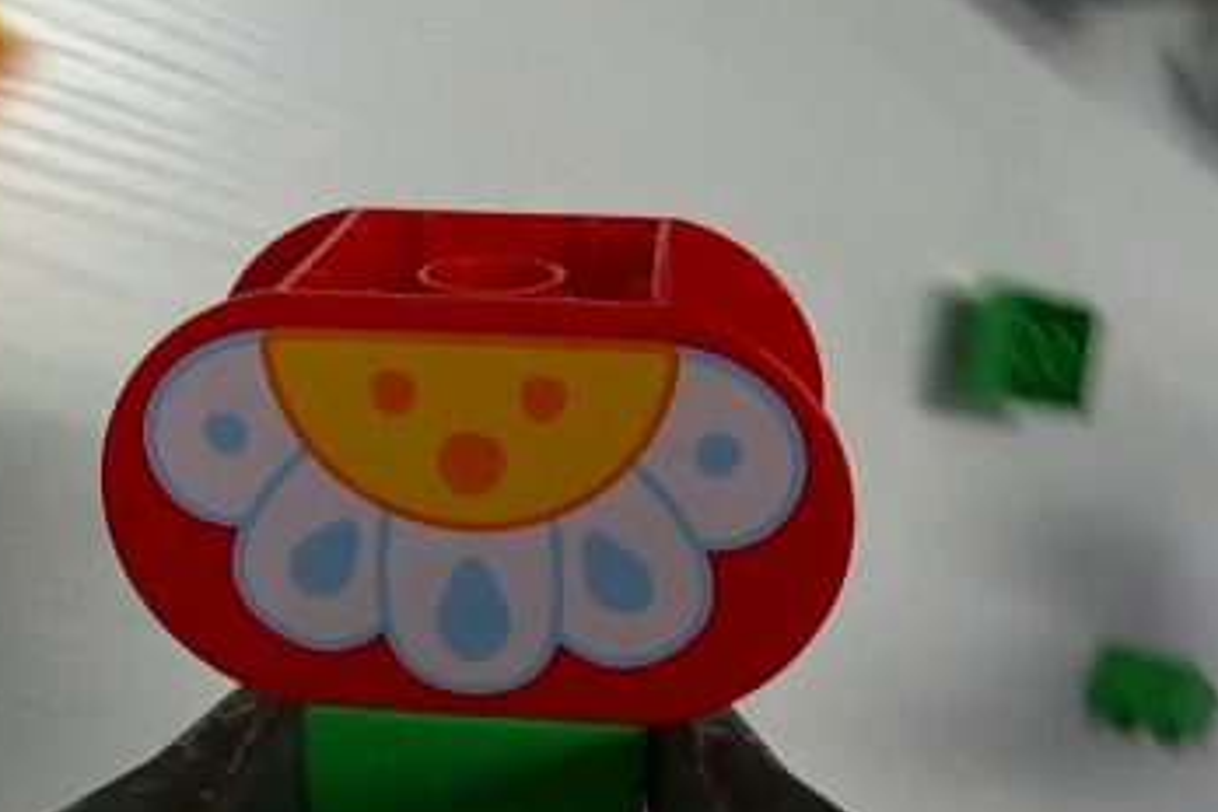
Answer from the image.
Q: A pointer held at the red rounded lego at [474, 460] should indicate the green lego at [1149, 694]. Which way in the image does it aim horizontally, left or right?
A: right
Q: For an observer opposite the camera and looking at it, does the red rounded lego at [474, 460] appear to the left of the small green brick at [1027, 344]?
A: no
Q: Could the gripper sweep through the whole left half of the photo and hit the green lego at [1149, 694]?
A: no
